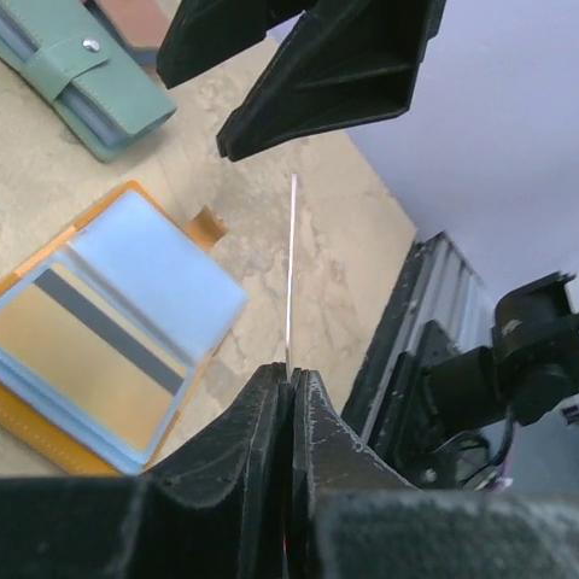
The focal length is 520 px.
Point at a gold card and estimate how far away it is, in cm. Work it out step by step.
Location: (59, 328)
Edge pixels: (17, 295), (168, 411)
Size in pixels = sqrt((168 - 17)**2 + (411 - 295)**2) = 190 px
True size ~ 8.6 cm
Distance = focal length * true size / size in pixels = 520 * 8.6 / 190 = 23.5 cm
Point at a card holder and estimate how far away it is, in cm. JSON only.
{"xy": [45, 35], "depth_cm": 28.3}
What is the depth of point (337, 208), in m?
0.511
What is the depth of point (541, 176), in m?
0.620
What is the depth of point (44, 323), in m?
0.229
